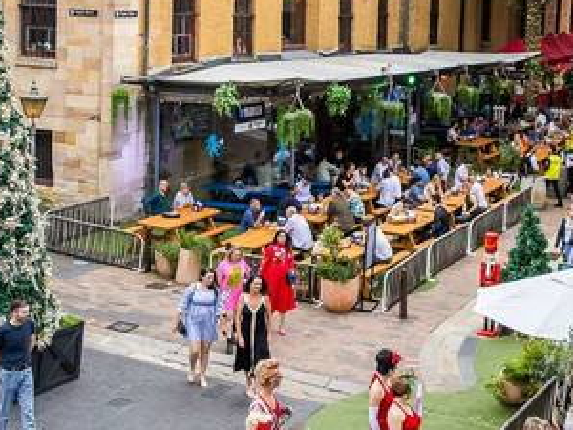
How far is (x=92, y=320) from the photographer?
19.2 meters

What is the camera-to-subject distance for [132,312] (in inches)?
780

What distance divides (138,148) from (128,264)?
4.56 metres

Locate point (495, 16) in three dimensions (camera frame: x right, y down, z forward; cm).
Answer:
(839, -800, 4737)

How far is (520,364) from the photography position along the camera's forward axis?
15.3 meters

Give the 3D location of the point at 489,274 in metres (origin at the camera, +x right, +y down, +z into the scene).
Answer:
(3.44, 1.00, 19.93)

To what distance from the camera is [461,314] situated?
66.6ft

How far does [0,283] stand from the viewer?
14975 mm

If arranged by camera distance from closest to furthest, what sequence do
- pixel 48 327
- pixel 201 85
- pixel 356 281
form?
pixel 48 327 → pixel 356 281 → pixel 201 85

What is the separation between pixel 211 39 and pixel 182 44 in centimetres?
90

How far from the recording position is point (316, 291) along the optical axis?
20.8 meters

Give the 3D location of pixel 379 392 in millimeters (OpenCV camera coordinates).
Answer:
(857, 1645, 10991)

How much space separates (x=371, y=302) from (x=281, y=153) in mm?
7659

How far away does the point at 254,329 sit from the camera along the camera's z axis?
50.6ft

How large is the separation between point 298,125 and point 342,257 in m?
5.21

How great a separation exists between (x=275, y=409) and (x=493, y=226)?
16430 millimetres

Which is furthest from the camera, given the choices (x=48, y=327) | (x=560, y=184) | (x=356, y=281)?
(x=560, y=184)

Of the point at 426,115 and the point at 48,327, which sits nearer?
the point at 48,327

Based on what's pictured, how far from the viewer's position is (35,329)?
15.3m

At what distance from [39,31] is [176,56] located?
10.1 feet

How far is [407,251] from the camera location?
23.4 m

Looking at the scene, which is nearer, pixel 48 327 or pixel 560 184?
pixel 48 327

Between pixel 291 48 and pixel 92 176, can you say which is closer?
pixel 92 176
